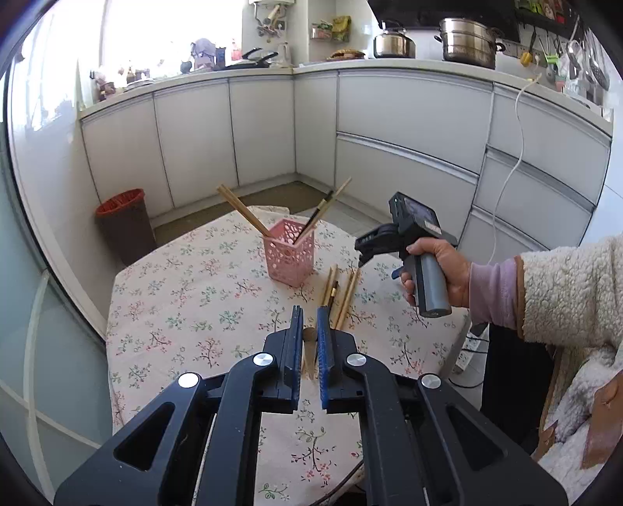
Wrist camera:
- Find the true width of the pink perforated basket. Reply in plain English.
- 8.9 cm
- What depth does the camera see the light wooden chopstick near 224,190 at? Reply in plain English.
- Approximately 34.1 cm.
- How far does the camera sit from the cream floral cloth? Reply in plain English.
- Somewhere near 40.7 cm.
